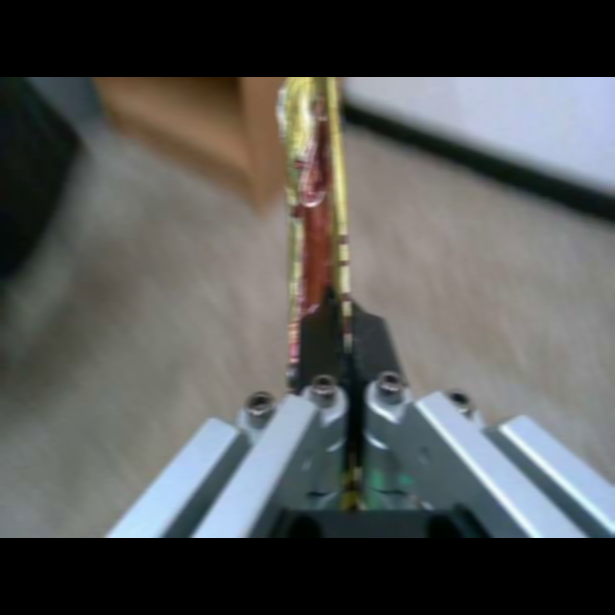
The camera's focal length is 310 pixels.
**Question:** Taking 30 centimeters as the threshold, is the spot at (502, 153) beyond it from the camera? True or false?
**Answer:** True.

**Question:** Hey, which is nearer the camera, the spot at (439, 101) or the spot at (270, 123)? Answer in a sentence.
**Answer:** The closer one is the spot at (270, 123).

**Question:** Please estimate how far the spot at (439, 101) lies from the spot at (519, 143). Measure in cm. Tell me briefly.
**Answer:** roughly 15.9 centimeters

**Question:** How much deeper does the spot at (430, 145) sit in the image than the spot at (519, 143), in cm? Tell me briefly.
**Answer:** Roughly 8.7 centimeters farther from the camera.

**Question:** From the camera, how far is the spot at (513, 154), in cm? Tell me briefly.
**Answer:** Somewhere near 58.7 centimeters.

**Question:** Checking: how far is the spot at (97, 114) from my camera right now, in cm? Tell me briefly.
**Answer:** 65.9 centimeters from the camera.

